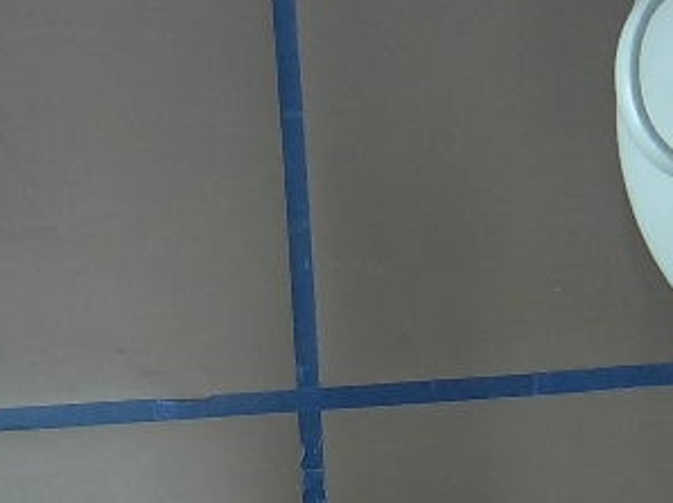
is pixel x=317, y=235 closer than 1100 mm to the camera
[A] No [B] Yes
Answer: B
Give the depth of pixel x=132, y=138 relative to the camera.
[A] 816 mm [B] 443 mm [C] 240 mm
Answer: B
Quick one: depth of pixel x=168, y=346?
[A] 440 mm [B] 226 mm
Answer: A
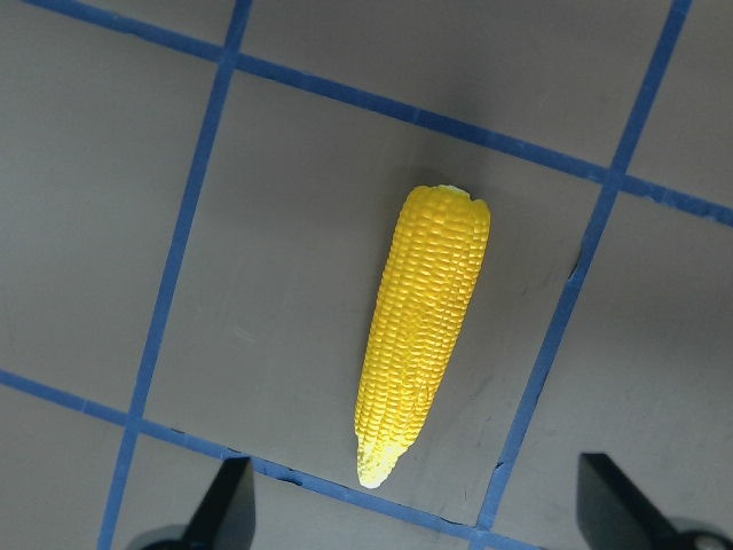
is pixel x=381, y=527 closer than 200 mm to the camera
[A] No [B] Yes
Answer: A
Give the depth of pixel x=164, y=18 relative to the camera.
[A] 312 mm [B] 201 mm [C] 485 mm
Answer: A
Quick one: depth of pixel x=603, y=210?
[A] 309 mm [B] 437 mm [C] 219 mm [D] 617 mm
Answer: A
